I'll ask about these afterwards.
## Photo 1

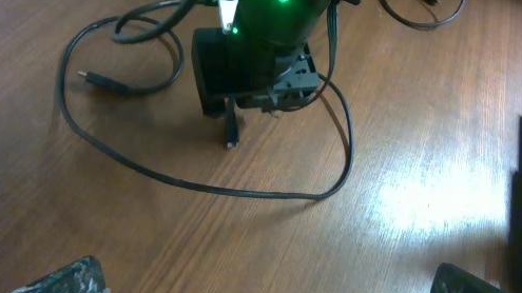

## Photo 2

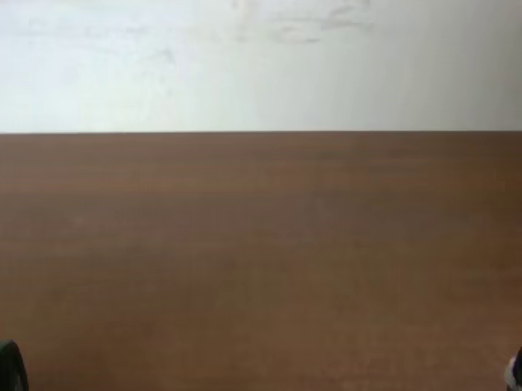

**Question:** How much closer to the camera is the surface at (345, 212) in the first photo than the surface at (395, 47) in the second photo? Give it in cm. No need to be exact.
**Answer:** 20

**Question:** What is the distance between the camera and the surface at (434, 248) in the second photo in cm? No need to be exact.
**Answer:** 41

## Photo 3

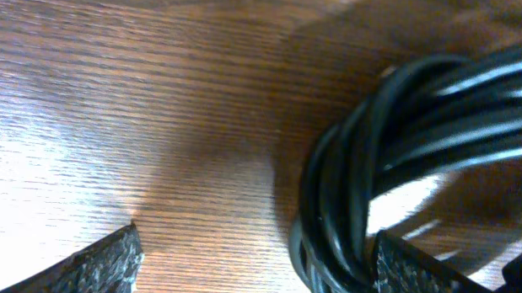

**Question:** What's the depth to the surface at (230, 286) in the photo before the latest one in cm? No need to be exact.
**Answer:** 37

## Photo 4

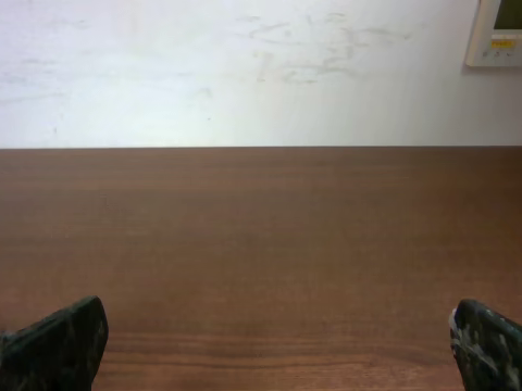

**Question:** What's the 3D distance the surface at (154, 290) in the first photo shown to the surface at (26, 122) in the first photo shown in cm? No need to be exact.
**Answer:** 22

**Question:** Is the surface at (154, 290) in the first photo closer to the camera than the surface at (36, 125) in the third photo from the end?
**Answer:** Yes.

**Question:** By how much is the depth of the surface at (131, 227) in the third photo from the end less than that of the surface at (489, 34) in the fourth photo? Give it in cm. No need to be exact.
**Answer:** 7

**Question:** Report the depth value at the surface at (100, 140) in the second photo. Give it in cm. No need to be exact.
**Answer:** 60

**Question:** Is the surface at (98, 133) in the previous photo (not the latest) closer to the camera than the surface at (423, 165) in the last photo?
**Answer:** Yes.

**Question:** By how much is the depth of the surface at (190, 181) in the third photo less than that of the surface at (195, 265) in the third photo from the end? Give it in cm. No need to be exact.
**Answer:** 30

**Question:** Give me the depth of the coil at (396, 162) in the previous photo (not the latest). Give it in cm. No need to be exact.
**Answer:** 7

